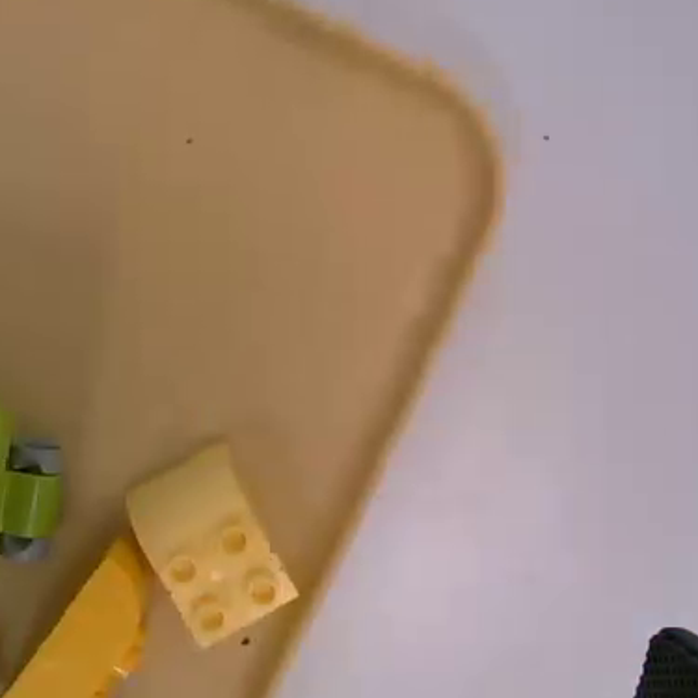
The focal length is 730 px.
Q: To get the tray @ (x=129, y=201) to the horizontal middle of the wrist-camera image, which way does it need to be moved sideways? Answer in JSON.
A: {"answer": "right"}
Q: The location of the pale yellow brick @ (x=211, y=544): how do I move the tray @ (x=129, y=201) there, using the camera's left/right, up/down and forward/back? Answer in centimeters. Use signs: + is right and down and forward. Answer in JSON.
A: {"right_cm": 2.5, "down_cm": 9.8, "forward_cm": -1.0}
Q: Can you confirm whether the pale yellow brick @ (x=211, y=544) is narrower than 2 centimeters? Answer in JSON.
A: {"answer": false}
